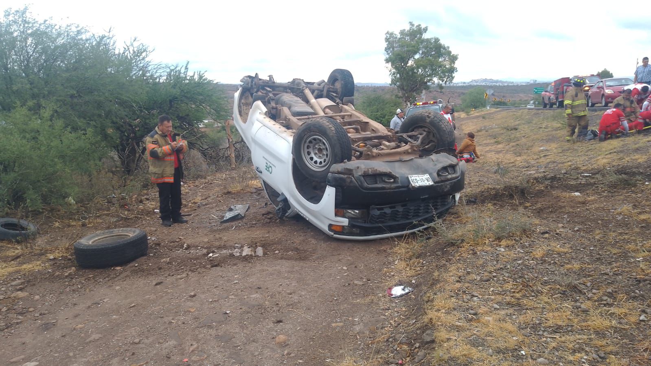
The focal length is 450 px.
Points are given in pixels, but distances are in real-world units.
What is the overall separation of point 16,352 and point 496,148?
1244cm

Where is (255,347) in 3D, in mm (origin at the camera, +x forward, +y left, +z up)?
(3125, 490, -1153)

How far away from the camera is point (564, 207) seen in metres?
5.42

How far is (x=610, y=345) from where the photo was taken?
8.18 feet

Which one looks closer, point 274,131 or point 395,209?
point 395,209

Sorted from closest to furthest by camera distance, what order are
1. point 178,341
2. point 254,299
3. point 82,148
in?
point 178,341, point 254,299, point 82,148

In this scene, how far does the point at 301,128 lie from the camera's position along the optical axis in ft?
17.4

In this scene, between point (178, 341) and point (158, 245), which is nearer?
point (178, 341)

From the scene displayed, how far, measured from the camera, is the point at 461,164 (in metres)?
5.68

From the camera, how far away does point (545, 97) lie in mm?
24328

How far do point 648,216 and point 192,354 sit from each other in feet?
14.7

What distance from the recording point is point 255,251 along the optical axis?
5.21 m

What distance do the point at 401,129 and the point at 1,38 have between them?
8.12m

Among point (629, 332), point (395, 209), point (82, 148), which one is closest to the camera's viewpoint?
point (629, 332)

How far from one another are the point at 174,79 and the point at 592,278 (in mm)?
11375

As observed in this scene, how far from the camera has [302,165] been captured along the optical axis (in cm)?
534

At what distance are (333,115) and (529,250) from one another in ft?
11.0

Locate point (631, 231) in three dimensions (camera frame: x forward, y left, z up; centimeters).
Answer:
(420, -287, -45)

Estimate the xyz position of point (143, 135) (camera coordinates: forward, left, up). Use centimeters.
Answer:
(1114, 455, 119)

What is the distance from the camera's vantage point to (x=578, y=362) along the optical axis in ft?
7.80

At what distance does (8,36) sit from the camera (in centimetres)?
888

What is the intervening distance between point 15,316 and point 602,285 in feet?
15.4

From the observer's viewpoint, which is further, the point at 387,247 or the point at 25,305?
the point at 387,247
